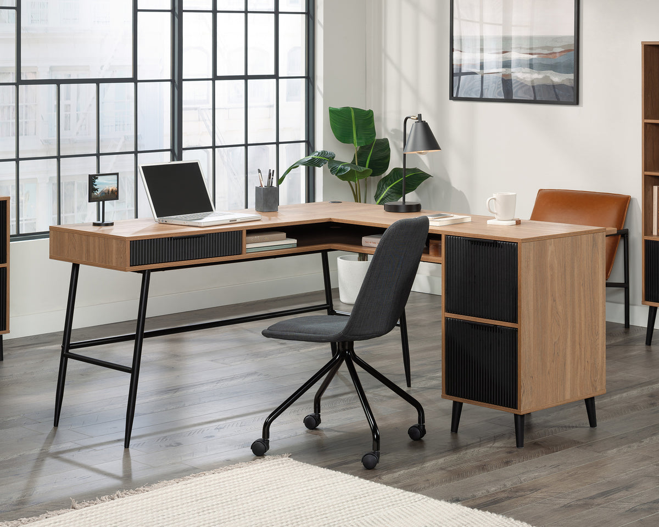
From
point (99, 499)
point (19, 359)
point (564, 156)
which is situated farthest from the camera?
point (564, 156)

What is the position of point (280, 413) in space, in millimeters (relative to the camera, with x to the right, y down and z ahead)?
(-200, 612, 4000)

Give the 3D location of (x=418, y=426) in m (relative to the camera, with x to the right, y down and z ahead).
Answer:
(0.37, 0.67, 4.02)

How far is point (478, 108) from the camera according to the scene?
7.04 m

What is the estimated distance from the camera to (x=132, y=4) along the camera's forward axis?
6500 millimetres

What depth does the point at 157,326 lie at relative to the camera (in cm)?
636

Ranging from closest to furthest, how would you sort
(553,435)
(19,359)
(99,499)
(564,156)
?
(99,499)
(553,435)
(19,359)
(564,156)

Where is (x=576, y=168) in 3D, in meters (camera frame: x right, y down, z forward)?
(1.64, -0.63, 6.49)

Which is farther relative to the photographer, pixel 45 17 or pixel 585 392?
pixel 45 17

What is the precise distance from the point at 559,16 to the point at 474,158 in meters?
1.19

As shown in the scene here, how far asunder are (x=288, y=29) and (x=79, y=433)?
166 inches

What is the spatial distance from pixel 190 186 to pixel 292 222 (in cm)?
50

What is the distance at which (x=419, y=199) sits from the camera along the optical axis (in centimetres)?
756

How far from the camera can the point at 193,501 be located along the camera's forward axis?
3365 mm

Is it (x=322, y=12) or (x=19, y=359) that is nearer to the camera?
(x=19, y=359)

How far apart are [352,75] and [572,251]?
4121 mm

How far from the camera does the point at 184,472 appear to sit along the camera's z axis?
3680 millimetres

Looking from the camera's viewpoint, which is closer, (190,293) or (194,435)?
(194,435)

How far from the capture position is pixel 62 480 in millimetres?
3609

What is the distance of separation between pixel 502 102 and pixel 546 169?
1.94ft

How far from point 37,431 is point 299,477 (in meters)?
1.28

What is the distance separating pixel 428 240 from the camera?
4.54m

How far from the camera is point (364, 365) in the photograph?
4008mm
